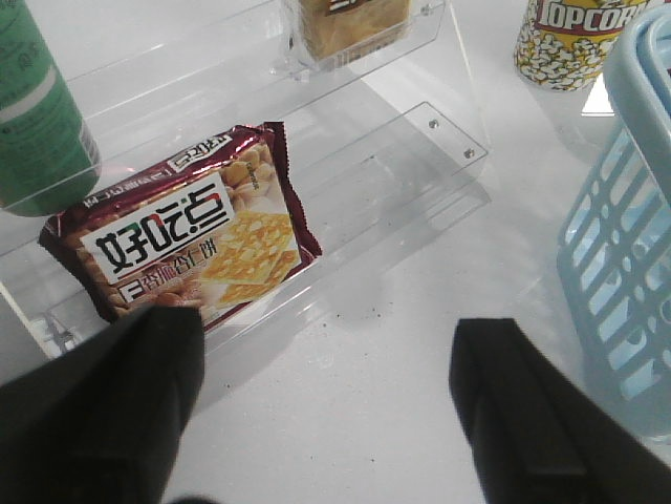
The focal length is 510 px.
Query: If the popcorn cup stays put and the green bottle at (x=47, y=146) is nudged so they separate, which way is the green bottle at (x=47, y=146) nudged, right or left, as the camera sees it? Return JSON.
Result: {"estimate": "left"}
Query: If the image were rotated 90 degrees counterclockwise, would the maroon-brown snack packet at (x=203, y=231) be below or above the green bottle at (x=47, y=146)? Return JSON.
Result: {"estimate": "above"}
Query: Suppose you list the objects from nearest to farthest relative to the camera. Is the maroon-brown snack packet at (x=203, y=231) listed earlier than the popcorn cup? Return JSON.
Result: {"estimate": "yes"}
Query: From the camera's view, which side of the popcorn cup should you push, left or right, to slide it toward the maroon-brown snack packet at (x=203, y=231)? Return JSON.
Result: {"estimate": "right"}
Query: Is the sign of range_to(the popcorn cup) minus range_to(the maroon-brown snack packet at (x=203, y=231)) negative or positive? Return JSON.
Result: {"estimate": "positive"}
